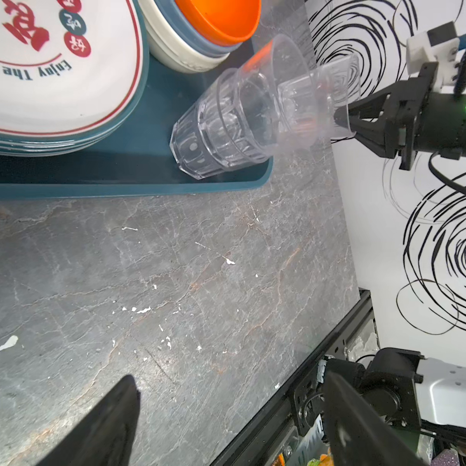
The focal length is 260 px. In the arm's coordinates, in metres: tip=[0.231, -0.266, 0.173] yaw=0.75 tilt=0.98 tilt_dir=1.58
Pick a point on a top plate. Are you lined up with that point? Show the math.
Top plate: at (29, 70)
Where the gripper would land if it went straight down: (81, 336)
Error right in the image ≈ -0.059 m
Error up in the image ≈ 0.173 m
Image right, in the arm's axes = (cos(yaw), sin(yaw)) = (cos(0.75), sin(0.75)) = (0.732, 0.682)
Image up, in the arm's axes = (-sin(yaw), cos(yaw)) = (-0.682, 0.732)
Move = error right * image right + error up * image up = -0.059 * (0.732, 0.682) + 0.173 * (-0.682, 0.732) = (-0.161, 0.086) m
New position = tip + move = (0.231, -0.266) + (-0.161, 0.086) = (0.070, -0.180) m
Length of the move = sqrt((-0.161)^2 + 0.086^2) = 0.183 m
Lined up (within 0.02 m)? 0.183 >= 0.02, so no
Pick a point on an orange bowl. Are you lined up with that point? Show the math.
Orange bowl: at (225, 20)
Where the gripper would land if it went straight down: (81, 336)
Error right in the image ≈ 0.076 m
Error up in the image ≈ 0.279 m
Image right, in the arm's axes = (cos(yaw), sin(yaw)) = (cos(0.75), sin(0.75)) = (0.732, 0.682)
Image up, in the arm's axes = (-sin(yaw), cos(yaw)) = (-0.682, 0.732)
Move = error right * image right + error up * image up = 0.076 * (0.732, 0.682) + 0.279 * (-0.682, 0.732) = (-0.135, 0.256) m
New position = tip + move = (0.231, -0.266) + (-0.135, 0.256) = (0.096, -0.010) m
Length of the move = sqrt((-0.135)^2 + 0.256^2) = 0.289 m
Lined up (within 0.02 m)? 0.289 >= 0.02, so no
